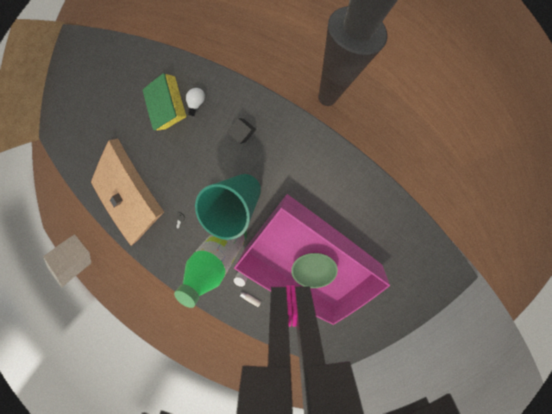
The range from the camera to the cap at (240, 279) is 39 centimetres.
The bowl at (314, 270) lies at roughly 36 centimetres from the camera.
The bowl at (314, 270) lies at a distance from the cap at (240, 279) of about 15 centimetres.
Depth-wise, of the cube at (241, 130) and the cup at (227, 206), the nearer is the cube.
